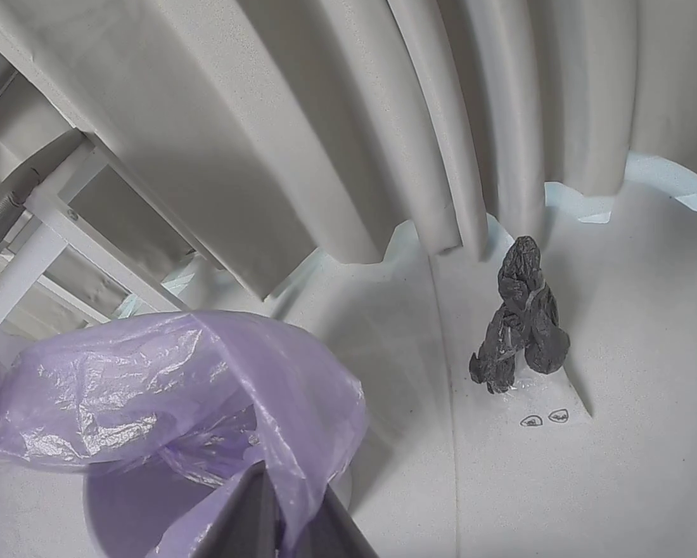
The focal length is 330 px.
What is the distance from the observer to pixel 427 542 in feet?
1.010

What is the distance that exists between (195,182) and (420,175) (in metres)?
0.301

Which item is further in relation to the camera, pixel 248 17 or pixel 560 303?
pixel 560 303

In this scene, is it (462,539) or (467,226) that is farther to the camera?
(467,226)

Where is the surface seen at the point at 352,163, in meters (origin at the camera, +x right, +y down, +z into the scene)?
(0.009, -0.152, 0.426)

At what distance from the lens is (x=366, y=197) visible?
0.468m

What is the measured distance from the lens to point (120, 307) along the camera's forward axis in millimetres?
787

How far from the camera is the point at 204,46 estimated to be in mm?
306

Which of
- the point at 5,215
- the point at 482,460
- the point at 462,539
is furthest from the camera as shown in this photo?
the point at 482,460

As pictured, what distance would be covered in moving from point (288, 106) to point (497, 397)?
1.356ft

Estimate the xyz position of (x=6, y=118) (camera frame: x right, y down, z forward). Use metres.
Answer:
(-0.646, -0.334, 0.384)

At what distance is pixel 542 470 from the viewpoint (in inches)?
12.39

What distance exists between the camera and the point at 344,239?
512 millimetres

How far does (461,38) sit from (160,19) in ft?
1.109

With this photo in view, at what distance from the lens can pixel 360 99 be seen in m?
0.395

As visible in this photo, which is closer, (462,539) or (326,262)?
(462,539)

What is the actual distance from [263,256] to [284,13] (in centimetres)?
36.8

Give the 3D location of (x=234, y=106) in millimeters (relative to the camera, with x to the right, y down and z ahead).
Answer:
(-141, -228, 385)

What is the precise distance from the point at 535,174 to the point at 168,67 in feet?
1.480

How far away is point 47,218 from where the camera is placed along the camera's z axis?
0.816ft

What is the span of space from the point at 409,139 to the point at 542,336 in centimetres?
24.0

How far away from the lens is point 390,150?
388 mm

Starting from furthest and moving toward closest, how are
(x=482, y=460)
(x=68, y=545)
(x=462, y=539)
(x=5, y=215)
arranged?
(x=68, y=545), (x=482, y=460), (x=462, y=539), (x=5, y=215)
